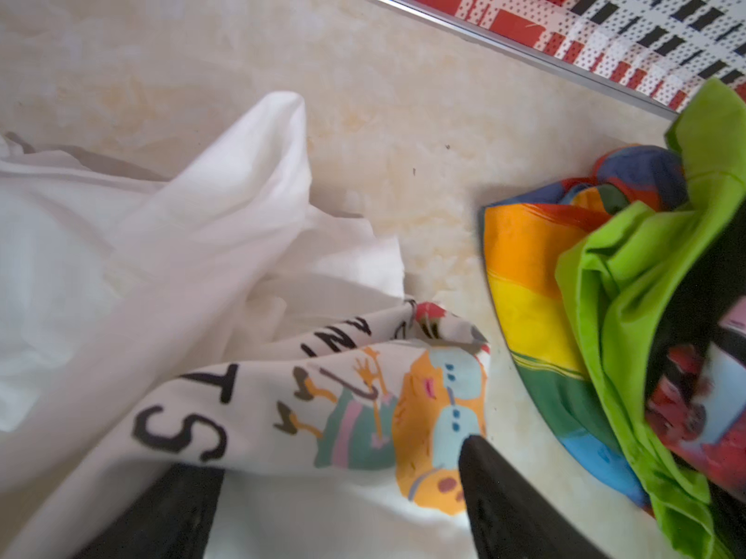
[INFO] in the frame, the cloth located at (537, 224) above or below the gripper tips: above
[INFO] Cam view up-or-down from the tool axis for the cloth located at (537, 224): up
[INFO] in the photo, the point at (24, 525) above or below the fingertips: below
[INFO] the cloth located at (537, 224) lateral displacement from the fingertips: right 16.1 cm
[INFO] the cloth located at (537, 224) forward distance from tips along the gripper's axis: 17.7 cm
